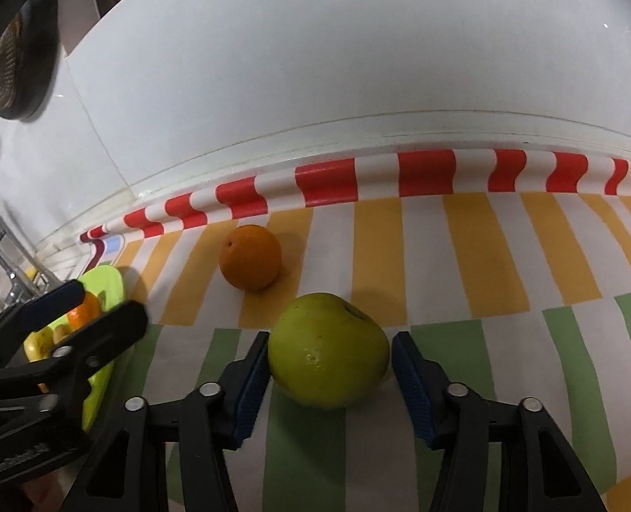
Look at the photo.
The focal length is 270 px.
Query: Is the spot at pixel (334,241) further back in the scene than the tabletop at (483,270)?
a) No
b) Yes
Result: b
Query: depth check: the spot at pixel (508,417) beyond the spot at pixel (547,144)?
a) No
b) Yes
Result: a
Query: Depth reading at the spot at pixel (335,437)?
a) 4.0 in
b) 1.8 in
Result: a
Query: Is the spot at pixel (512,397) at less than 7 in from the camera?
a) Yes
b) No
Result: a
Query: Give me the range from the camera to the spot at pixel (147,129).
a) 23.0 in
b) 4.5 in
c) 13.4 in
d) 7.8 in
Result: d
Query: the depth at the spot at pixel (377,97)?
a) 29.5 in
b) 6.6 in
c) 13.9 in
Result: b
